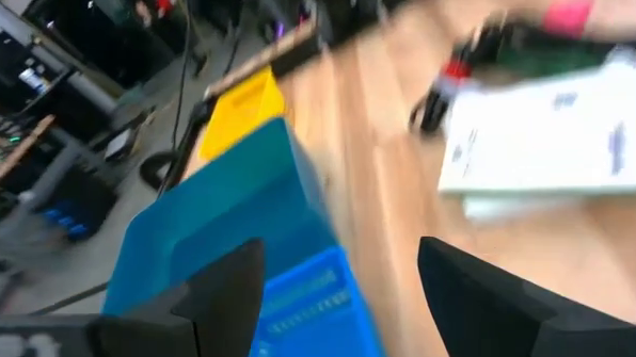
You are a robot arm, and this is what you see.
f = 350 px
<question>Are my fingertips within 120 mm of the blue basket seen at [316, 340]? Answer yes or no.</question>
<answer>No</answer>
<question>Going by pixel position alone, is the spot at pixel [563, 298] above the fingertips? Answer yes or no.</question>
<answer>No</answer>
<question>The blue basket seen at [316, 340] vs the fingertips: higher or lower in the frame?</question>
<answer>Lower</answer>
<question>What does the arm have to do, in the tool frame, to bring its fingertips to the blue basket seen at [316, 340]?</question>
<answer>8 mm left, then 145 mm down, then 118 mm forward</answer>
